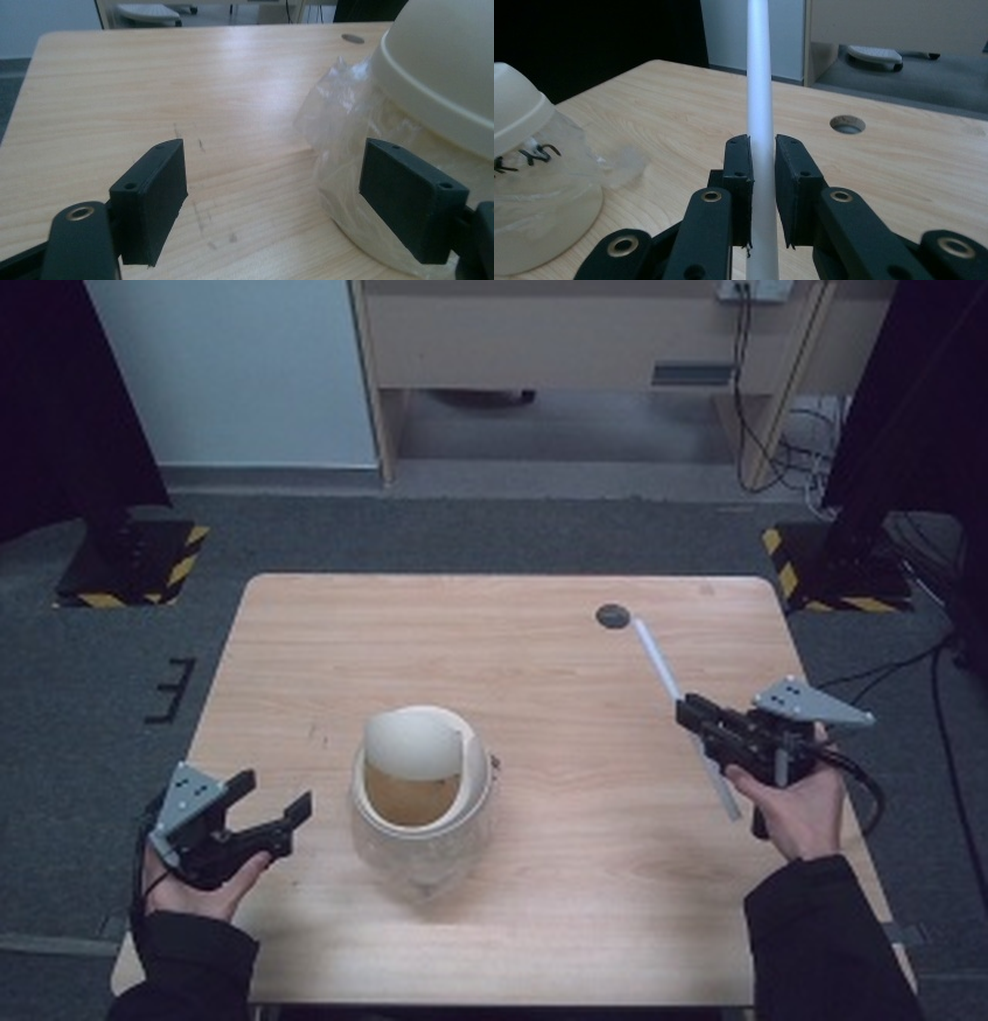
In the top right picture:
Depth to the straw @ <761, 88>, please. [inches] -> Somewhere near 4 inches.
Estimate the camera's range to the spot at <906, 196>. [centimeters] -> Looks like 26 centimeters.
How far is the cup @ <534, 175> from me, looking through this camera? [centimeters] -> 21 centimeters, roughly.
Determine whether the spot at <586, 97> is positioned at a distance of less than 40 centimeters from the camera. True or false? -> False
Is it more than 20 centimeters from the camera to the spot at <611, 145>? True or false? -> True
